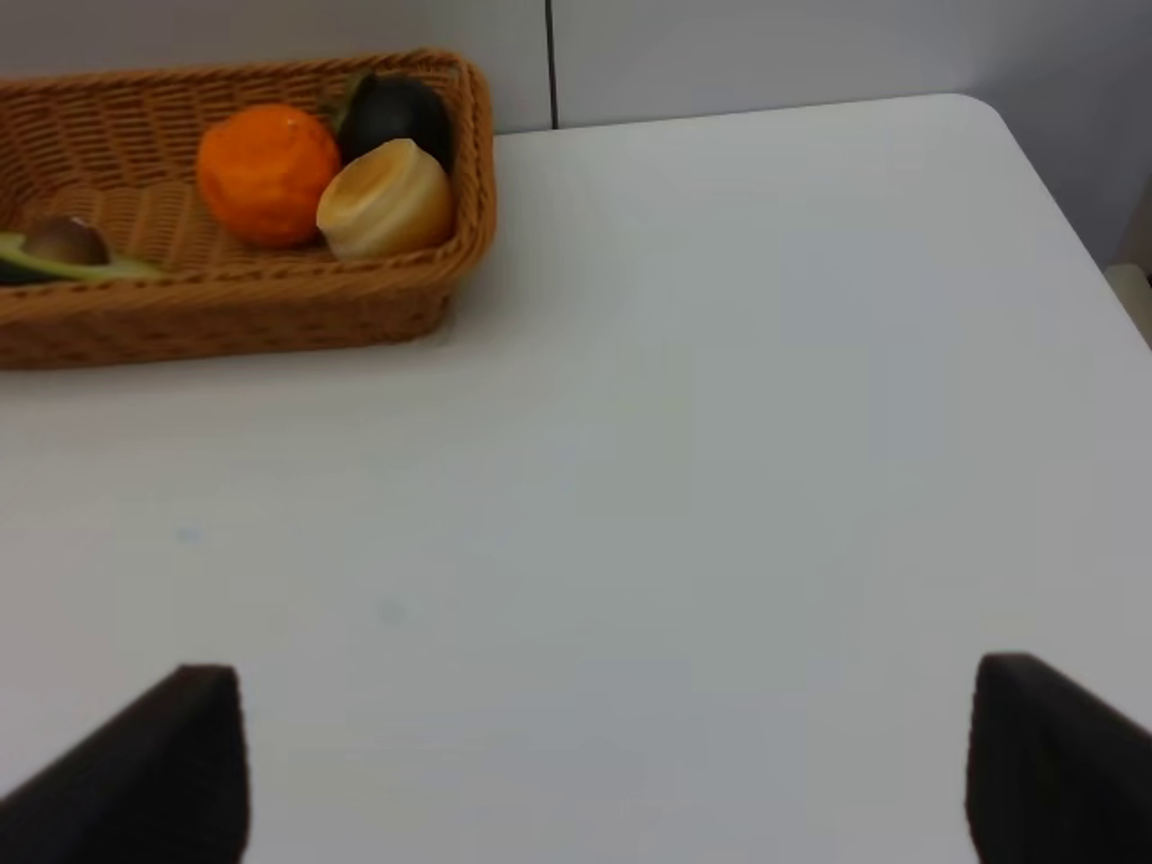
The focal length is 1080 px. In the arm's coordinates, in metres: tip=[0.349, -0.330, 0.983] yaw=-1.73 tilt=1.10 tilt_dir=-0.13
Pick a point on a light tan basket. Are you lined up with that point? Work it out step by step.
Light tan basket: pixel (236, 306)
Spot straight below the gripper: below the image
Offset right in the image ≈ -0.165 m
Offset up in the image ≈ 0.304 m
Image right, in the arm's axes = (cos(yaw), sin(yaw)) = (cos(-1.73), sin(-1.73)) = (-0.159, -0.987)
Image up, in the arm's axes = (-sin(yaw), cos(yaw)) = (0.987, -0.159)
Move = offset right · image right + offset up · image up = -0.165 · (-0.159, -0.987) + 0.304 · (0.987, -0.159) = (0.326, 0.115) m
Goal = tip + move = (0.349, -0.330) + (0.326, 0.115) = (0.675, -0.215) m
Length of the move = √(0.326² + 0.115²) = 0.346 m
Lined up (within 0.02 m)? 0.346 ≥ 0.02, so no
